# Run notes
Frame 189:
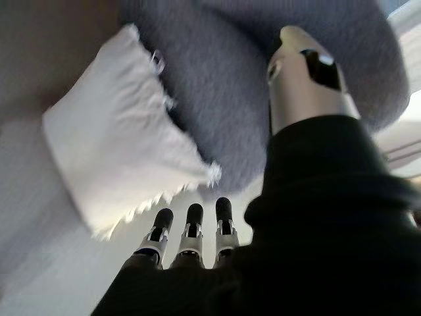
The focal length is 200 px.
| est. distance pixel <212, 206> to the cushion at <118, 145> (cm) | 52.2 |
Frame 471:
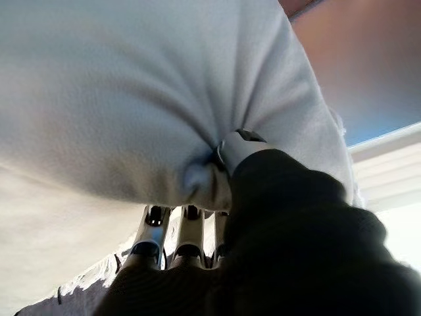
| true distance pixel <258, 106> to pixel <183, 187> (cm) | 6.3 |
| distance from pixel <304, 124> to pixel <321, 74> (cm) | 99.6 |
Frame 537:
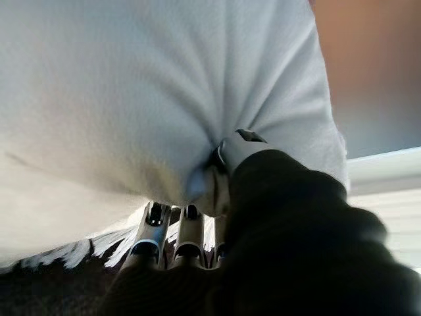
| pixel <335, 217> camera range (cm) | 4.7 |
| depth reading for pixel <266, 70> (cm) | 11.0 |
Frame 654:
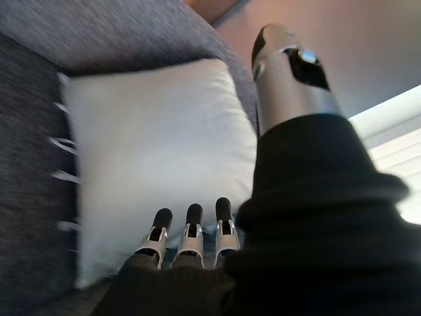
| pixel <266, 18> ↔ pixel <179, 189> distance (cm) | 86.7 |
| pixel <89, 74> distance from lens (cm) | 47.0 |
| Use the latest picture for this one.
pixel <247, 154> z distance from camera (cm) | 37.2 |
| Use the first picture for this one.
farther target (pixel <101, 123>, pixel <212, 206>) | pixel <212, 206> |
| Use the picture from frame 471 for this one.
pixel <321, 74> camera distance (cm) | 91.5 |
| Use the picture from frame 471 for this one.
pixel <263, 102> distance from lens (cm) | 11.4 |
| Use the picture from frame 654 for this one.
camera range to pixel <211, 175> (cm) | 34.4 |
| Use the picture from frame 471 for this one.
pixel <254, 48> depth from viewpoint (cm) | 11.0 |
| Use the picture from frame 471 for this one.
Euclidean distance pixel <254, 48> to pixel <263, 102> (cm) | 2.9 |
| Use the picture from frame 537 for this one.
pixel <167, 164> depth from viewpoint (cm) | 8.7 |
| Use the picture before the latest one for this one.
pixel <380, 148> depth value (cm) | 62.3 |
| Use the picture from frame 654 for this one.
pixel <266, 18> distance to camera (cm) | 83.6 |
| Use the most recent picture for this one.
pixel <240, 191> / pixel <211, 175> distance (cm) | 5.6 |
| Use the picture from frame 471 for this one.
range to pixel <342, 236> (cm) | 4.5 |
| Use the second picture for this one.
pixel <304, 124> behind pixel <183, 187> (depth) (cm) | 2.7 |
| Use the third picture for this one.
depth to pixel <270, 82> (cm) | 11.2 |
